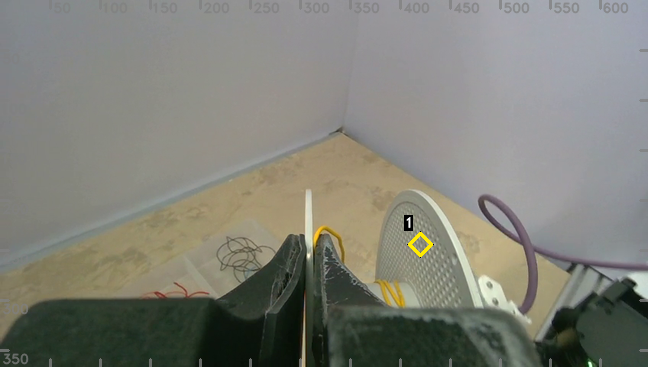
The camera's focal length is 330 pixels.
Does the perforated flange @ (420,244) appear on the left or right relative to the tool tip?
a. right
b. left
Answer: a. right
